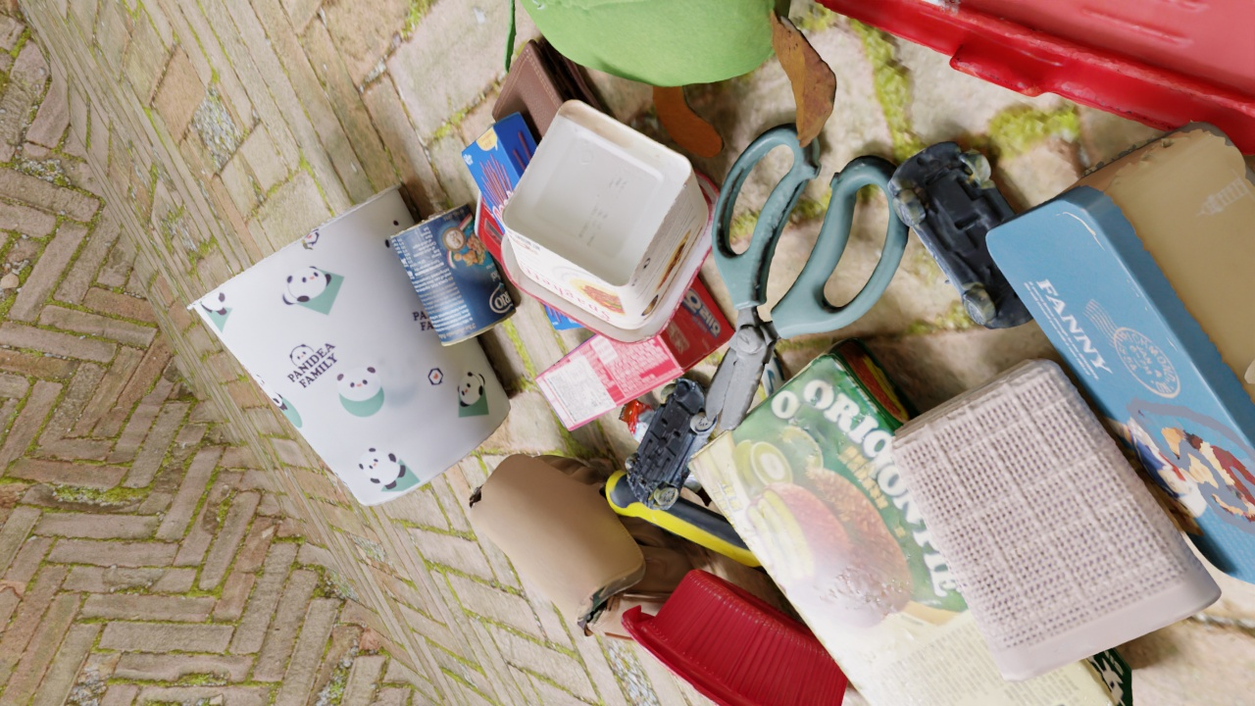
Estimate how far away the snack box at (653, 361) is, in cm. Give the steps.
Edges: (549, 404), (721, 309)
Physical size: about 14.8 cm
Size in the image = sqrt((721 - 549)^2 + (404 - 309)^2) = 196 px
Focal length: about 900 px
Depth = focal length * physical size / size in the image = 900 * 14.8 / 196 = 68.0 cm
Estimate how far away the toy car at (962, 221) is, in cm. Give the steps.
Edges: (924, 148), (1015, 326)
Physical size: about 9.1 cm
Size in the image = sqrt((1015 - 924)^2 + (326 - 148)^2) = 200 px
Depth = focal length * physical size / size in the image = 900 * 9.1 / 200 = 41.0 cm
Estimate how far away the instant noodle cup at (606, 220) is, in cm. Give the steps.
Edges: (522, 175), (697, 271)
Physical size: about 11.3 cm
Size in the image = sqrt((697 - 522)^2 + (271 - 175)^2) = 200 px
Depth = focal length * physical size / size in the image = 900 * 11.3 / 200 = 50.9 cm
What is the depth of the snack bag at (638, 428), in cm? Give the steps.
Edges: (644, 395), (698, 503)
Physical size: about 9.7 cm
Size in the image = sqrt((698 - 644)^2 + (503 - 395)^2) = 121 px
Depth = focal length * physical size / size in the image = 900 * 9.7 / 121 = 72.1 cm
